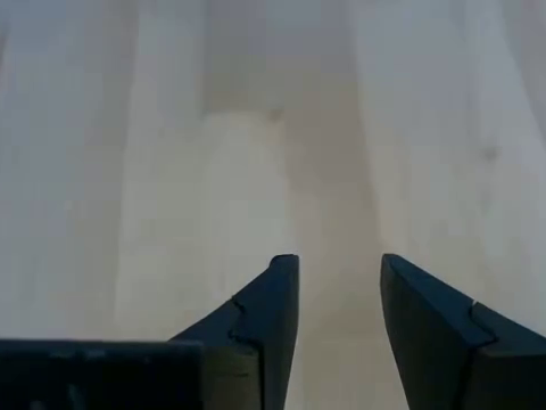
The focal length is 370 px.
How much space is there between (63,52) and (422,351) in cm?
28.0

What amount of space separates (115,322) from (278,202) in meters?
0.102

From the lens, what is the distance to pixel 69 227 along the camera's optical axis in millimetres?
213

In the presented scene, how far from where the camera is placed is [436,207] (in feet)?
0.596

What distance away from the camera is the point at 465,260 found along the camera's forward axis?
0.561 feet

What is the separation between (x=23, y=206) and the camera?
222 mm

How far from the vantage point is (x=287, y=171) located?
202mm

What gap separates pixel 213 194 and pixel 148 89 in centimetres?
8.4

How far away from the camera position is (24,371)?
0.038 metres

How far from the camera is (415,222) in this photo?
181 millimetres

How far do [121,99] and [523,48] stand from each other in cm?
24.3

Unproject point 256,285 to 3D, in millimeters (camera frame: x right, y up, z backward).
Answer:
(-3, -18, -83)

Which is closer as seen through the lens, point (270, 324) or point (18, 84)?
point (270, 324)

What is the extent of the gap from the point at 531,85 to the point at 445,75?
48 millimetres

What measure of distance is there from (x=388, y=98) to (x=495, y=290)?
116mm

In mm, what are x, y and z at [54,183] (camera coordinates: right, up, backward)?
(-126, 12, -223)

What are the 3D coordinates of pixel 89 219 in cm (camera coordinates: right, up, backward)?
(-10.1, -0.8, -21.2)

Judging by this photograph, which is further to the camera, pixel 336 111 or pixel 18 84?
pixel 18 84

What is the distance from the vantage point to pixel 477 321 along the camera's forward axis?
0.203 ft

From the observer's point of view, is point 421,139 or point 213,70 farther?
point 213,70

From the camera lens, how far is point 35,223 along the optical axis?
0.217 m

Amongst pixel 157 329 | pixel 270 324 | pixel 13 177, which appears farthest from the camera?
pixel 13 177

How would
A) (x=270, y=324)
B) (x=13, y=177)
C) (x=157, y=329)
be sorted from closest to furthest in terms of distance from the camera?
(x=270, y=324)
(x=157, y=329)
(x=13, y=177)
